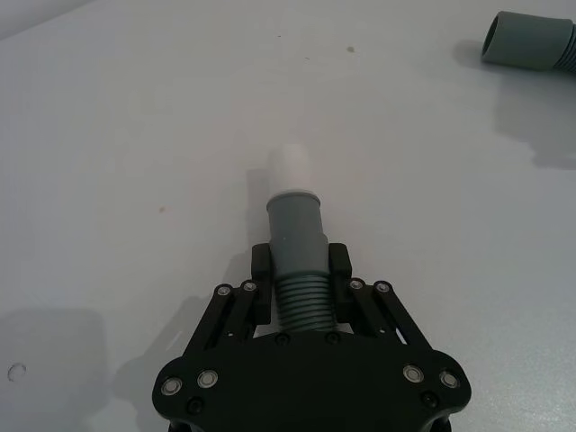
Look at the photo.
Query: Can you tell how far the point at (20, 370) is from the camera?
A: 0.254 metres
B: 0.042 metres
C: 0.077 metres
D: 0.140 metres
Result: D: 0.140 metres
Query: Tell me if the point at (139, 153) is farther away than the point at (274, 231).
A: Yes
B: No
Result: A: Yes
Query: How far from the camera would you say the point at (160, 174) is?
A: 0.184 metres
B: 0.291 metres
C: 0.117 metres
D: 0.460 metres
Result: A: 0.184 metres
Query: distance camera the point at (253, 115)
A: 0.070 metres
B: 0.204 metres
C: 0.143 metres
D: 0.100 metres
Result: B: 0.204 metres
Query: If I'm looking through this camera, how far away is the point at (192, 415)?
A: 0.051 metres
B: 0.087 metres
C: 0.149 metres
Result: B: 0.087 metres
